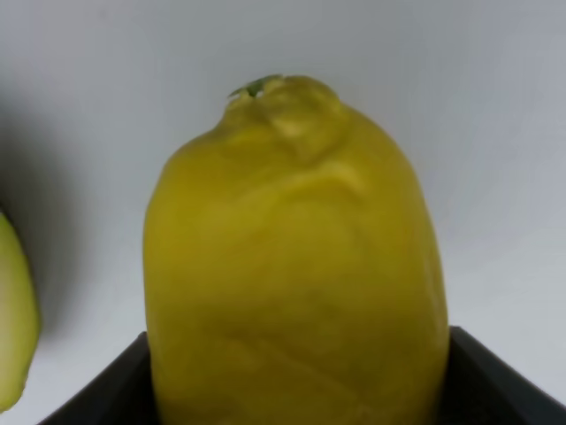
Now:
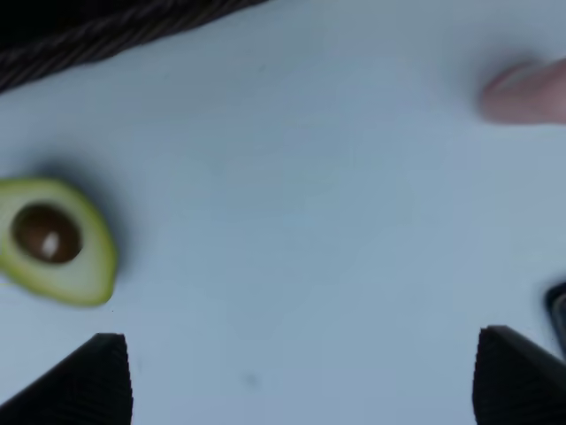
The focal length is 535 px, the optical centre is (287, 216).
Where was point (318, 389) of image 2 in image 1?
out of view
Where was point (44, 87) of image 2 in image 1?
out of view
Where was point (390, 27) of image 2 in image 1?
out of view
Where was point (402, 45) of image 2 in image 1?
out of view
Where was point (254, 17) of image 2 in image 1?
out of view
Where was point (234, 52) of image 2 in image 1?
out of view
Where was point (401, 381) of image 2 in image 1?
out of view
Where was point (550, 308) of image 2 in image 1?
out of view
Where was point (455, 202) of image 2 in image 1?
out of view
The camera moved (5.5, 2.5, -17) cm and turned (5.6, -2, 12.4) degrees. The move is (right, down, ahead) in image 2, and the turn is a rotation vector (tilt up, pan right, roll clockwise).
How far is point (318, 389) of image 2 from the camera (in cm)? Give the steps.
Match in image 1: out of view, so can't triangulate
Depth ≈ 36.4 cm
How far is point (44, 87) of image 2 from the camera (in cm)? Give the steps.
Match in image 1: out of view, so can't triangulate
Depth ≈ 32.2 cm
